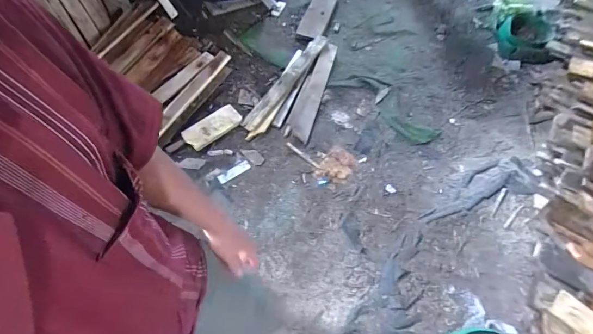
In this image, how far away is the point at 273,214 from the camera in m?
1.478

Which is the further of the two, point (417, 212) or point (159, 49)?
point (159, 49)

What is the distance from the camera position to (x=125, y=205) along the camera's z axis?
29.0 centimetres

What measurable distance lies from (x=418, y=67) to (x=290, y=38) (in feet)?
2.552

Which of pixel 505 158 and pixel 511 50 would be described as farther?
pixel 511 50

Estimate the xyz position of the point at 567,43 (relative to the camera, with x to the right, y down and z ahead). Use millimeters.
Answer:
(1444, -660, 1772)

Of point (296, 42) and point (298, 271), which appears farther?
point (296, 42)

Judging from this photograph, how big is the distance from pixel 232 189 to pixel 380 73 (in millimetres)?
1100

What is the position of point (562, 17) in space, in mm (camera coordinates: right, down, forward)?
(1543, -867, 1930)

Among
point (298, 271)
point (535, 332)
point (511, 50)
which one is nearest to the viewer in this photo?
point (535, 332)

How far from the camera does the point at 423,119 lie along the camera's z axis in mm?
1767

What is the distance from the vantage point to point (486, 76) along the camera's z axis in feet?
6.471

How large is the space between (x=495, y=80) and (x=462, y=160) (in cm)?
67.1

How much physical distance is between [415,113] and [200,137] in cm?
112.2

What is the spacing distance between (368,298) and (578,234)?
75.1 centimetres

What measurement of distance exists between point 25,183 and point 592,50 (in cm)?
231.6

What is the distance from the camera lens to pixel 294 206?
150.9 centimetres

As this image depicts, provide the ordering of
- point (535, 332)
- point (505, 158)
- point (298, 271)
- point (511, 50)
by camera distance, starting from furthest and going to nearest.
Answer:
1. point (511, 50)
2. point (505, 158)
3. point (298, 271)
4. point (535, 332)

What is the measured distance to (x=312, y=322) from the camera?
1.256 m

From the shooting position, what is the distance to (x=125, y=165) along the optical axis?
1.009 feet

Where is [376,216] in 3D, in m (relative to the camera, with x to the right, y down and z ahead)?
(0.356, 0.222, 1.483)

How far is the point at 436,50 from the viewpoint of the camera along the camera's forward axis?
2005 millimetres

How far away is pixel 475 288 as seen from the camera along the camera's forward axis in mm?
1340
